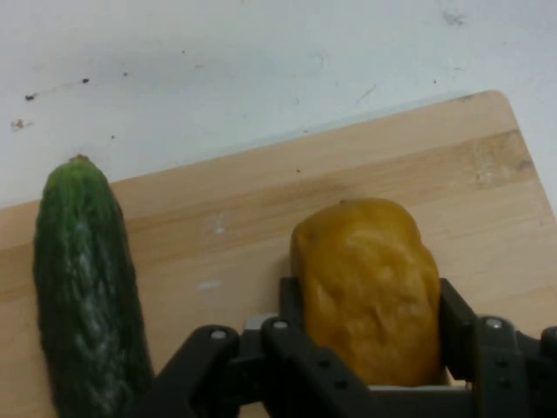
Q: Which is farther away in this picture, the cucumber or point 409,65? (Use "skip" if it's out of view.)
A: Point 409,65.
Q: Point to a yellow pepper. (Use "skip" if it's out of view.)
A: 365,252
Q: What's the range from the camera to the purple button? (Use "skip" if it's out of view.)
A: skip
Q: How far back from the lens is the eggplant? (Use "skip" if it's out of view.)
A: skip
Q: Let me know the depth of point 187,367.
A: Around 11.7 centimeters.
